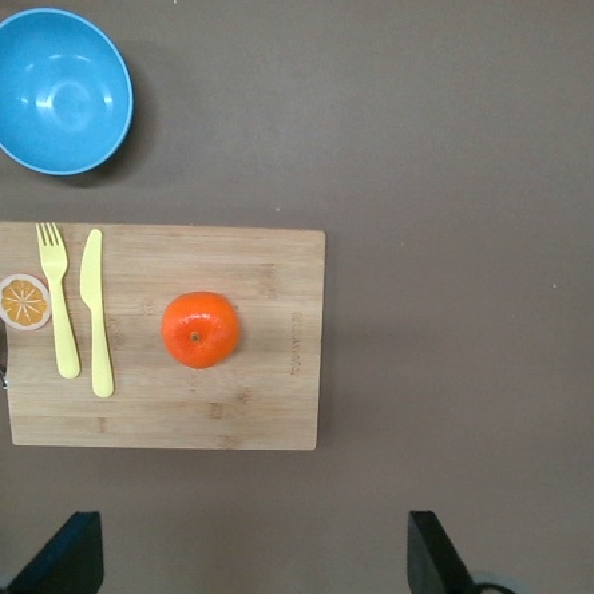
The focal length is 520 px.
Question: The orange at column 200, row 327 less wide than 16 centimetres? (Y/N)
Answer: Y.

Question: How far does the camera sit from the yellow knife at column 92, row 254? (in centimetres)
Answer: 51.3

